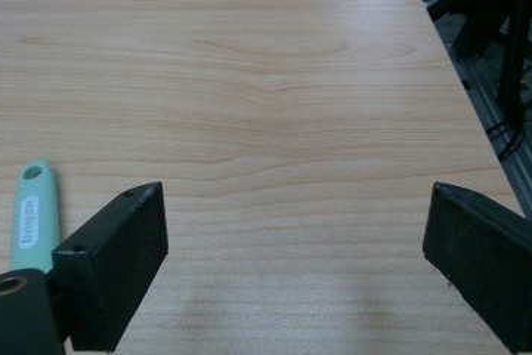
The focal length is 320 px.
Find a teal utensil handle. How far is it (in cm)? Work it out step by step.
Pixel: (34, 240)
Opposite edges: (14, 213), (58, 217)
Apparent size = √((58 − 14)² + (217 − 213)²) = 44 px
Physical size ≈ 1.7 cm
Distance from the camera = focal length × physical size / apparent size = 320 × 1.7 / 44 = 12.4 cm
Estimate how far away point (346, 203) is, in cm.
14.1
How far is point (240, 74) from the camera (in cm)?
18.9
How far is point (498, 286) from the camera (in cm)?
6.9
